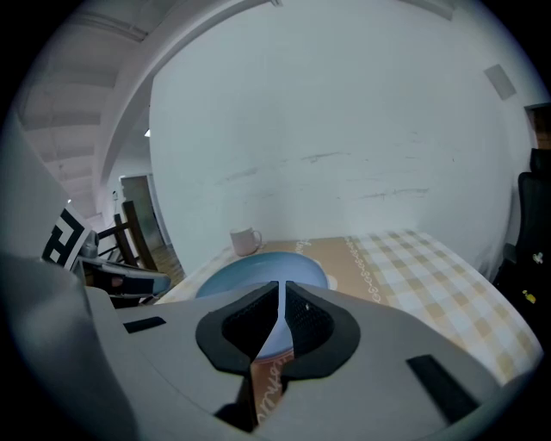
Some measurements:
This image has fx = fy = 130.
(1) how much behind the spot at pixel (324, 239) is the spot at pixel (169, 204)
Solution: 206 mm
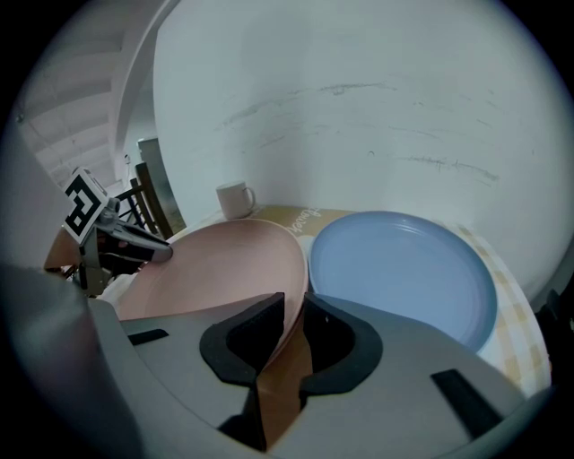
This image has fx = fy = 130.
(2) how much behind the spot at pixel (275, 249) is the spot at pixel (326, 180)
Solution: 140 mm
